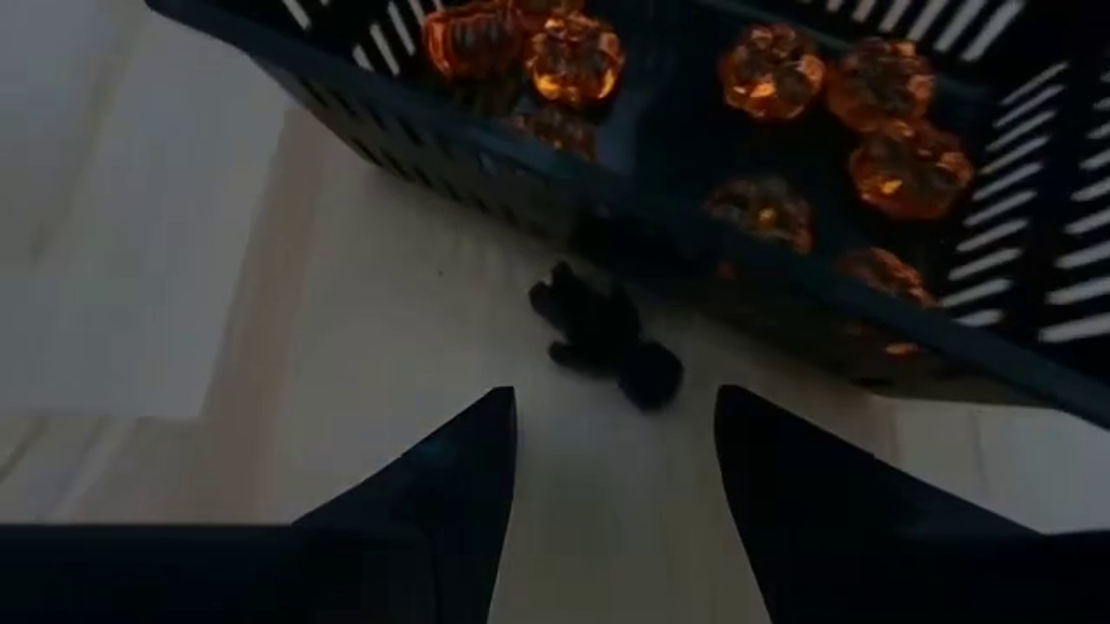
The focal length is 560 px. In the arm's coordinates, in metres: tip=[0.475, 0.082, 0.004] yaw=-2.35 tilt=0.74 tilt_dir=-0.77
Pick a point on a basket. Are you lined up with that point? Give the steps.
Basket: at (1027, 33)
Going straight down, the gripper lands at: (613, 416)
Error right in the image: about 0.092 m
Error up in the image: about 0.081 m
Image right, in the arm's axes = (cos(yaw), sin(yaw)) = (cos(-2.35), sin(-2.35)) = (-0.703, -0.711)
Image up, in the arm's axes = (-sin(yaw), cos(yaw)) = (0.711, -0.703)
Move = error right * image right + error up * image up = 0.092 * (-0.703, -0.711) + 0.081 * (0.711, -0.703) = (-0.007, -0.122) m
Goal = tip + move = (0.475, 0.082) + (-0.007, -0.122) = (0.468, -0.040) m
Length of the move = sqrt((-0.007)^2 + (-0.122)^2) = 0.122 m
Lined up (within 0.02 m)? 0.122 >= 0.02, so no
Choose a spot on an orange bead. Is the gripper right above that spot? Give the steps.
Orange bead: at (772, 68)
Going straight down, the gripper lands at: (613, 416)
Error right in the image: about 0.038 m
Error up in the image: about 0.080 m
Image right, in the arm's axes = (cos(yaw), sin(yaw)) = (cos(-2.35), sin(-2.35)) = (-0.703, -0.711)
Image up, in the arm's axes = (-sin(yaw), cos(yaw)) = (0.711, -0.703)
Move = error right * image right + error up * image up = 0.038 * (-0.703, -0.711) + 0.080 * (0.711, -0.703) = (0.030, -0.083) m
Goal = tip + move = (0.475, 0.082) + (0.030, -0.083) = (0.505, -0.001) m
Length of the move = sqrt(0.030^2 + (-0.083)^2) = 0.088 m
Lined up (within 0.02 m)? 0.088 >= 0.02, so no
